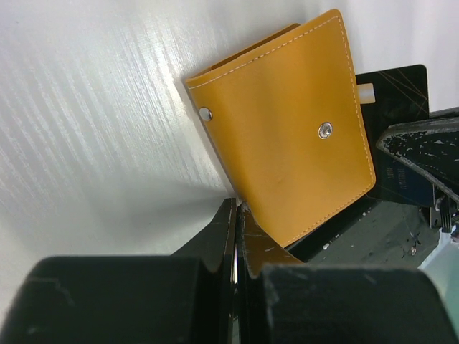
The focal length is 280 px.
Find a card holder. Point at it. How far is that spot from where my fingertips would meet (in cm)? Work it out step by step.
Where the fingertips would meet: pixel (234, 208), depth ≈ 14.9 cm
Card holder: pixel (277, 104), depth ≈ 12.4 cm
Ahead = object depth - fingertip depth = 12.4 - 14.9 = -2.5 cm
Right of the fingertips ≈ 1.9 cm
Down from the fingertips ≈ -4.9 cm
Distance = sqrt(ahead^2 + right^2 + down^2) = sqrt((-2.5)^2 + 1.9^2 + (-4.9)^2) = 5.8 cm
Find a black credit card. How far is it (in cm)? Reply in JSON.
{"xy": [399, 89], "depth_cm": 13.3}
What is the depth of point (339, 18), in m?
0.12
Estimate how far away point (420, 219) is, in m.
0.27
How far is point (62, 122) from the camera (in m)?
0.10
